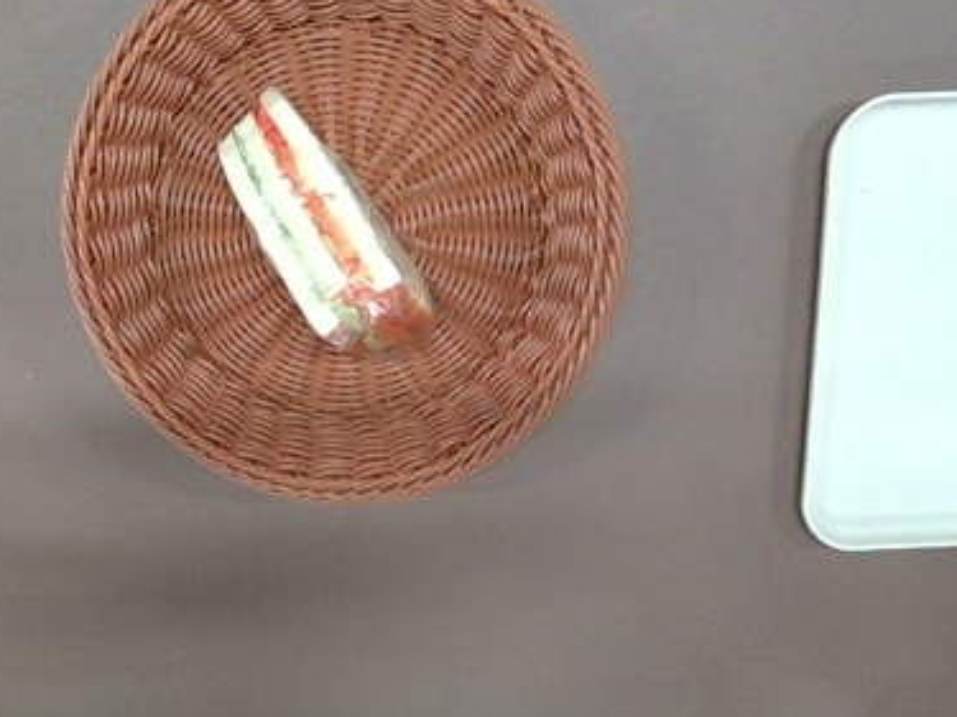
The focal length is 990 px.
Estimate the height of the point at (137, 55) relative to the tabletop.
Its height is 5.8 centimetres.

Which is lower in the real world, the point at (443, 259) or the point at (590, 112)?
It's the point at (443, 259).

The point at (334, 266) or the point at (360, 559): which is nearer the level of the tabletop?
The point at (360, 559) is lower.

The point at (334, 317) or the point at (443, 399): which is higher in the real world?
It's the point at (334, 317).

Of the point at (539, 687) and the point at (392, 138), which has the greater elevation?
The point at (392, 138) is higher.

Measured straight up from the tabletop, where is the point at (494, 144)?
It's 1.6 centimetres up.

